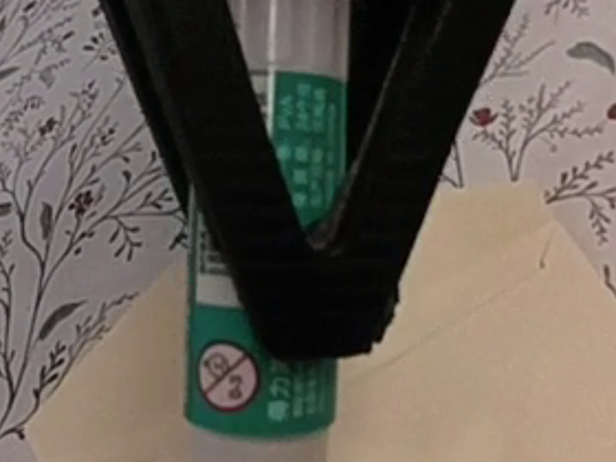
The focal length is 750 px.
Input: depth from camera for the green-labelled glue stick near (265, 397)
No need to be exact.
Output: 0.10 m from the camera.
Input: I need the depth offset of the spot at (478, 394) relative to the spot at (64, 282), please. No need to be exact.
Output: -0.11 m, approximately.
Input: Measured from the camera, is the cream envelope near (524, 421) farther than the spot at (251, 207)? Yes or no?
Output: yes
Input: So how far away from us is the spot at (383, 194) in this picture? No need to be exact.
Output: Somewhere near 0.10 m.
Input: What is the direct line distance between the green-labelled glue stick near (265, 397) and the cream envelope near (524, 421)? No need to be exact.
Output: Somewhere around 0.15 m.
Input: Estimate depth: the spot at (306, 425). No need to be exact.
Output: 0.10 m from the camera.
